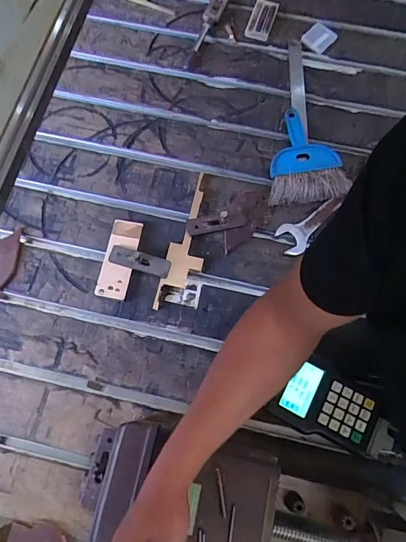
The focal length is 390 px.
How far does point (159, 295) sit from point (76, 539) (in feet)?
1.138

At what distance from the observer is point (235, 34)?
0.782 metres

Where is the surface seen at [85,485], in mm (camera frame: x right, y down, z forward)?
(-156, 284, 512)

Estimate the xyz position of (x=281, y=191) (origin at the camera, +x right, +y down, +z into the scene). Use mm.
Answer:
(133, -136, 657)

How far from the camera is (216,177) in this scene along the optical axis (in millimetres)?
680

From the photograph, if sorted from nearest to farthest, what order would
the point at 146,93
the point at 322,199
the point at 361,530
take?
the point at 361,530 < the point at 322,199 < the point at 146,93

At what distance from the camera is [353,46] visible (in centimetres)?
78.1

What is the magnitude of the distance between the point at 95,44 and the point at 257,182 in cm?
43.3

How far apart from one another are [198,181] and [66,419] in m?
0.429

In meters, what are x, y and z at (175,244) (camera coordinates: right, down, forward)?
(-0.044, -0.043, 0.628)

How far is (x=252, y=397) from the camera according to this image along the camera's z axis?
0.407 metres

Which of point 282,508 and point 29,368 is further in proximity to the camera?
point 29,368

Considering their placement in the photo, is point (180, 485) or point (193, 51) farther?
point (193, 51)

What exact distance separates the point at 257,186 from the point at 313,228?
4.82 inches

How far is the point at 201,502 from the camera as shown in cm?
43.5

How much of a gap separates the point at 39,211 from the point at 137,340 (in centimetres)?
28.0

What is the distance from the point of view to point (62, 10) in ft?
1.176

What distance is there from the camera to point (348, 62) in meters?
0.772

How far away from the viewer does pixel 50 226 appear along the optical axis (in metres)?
0.647

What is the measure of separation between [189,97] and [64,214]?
12.68 inches

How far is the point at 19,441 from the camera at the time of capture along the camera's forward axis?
54.7 centimetres

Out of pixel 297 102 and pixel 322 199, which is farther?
pixel 297 102

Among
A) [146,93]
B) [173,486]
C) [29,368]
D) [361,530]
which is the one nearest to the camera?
[173,486]
